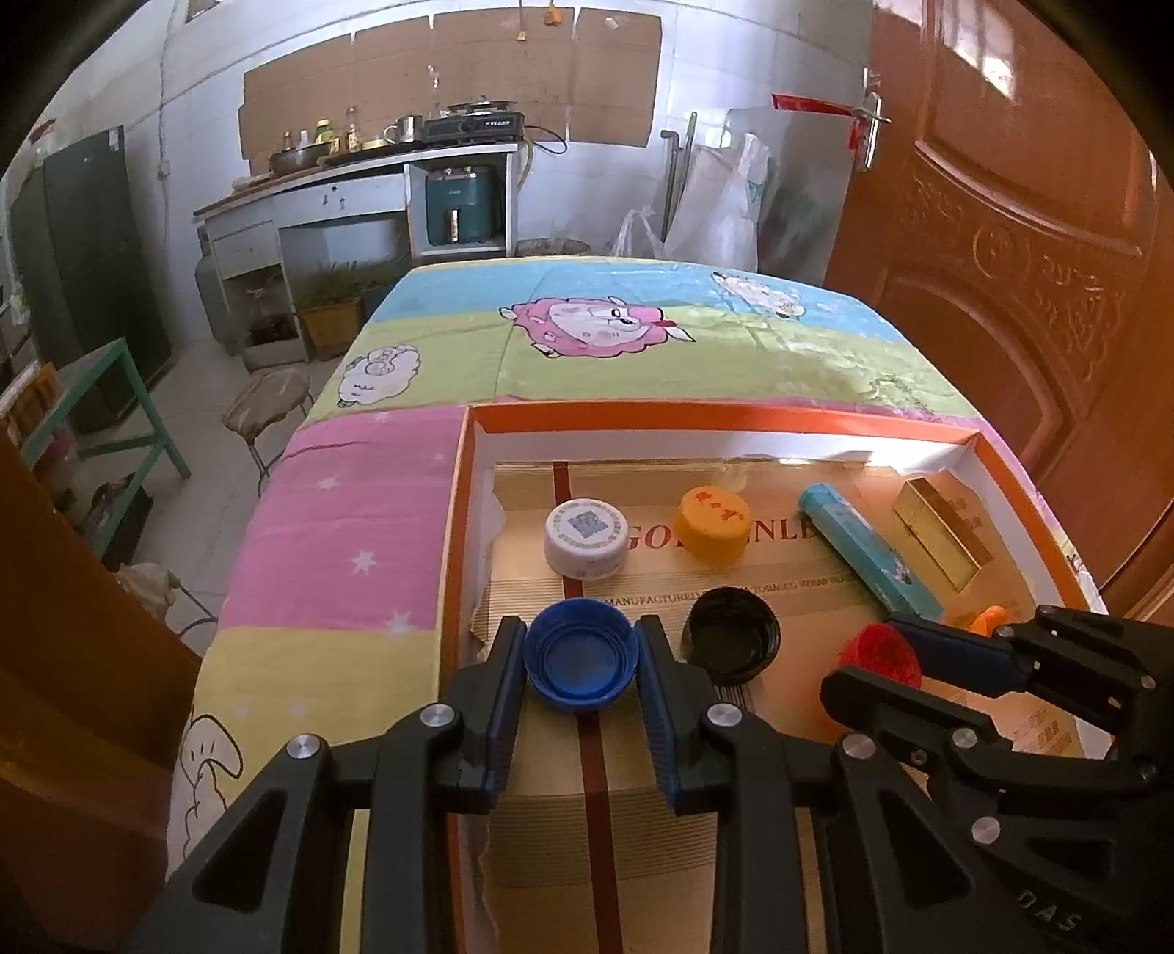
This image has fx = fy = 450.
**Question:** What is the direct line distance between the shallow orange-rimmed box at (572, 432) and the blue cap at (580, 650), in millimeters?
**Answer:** approximately 95 mm

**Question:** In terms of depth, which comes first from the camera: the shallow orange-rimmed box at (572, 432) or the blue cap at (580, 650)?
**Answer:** the blue cap

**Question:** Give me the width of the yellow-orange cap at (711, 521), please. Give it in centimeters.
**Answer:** approximately 2.8 cm

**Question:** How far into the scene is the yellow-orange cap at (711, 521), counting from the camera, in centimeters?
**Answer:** approximately 16.2 cm

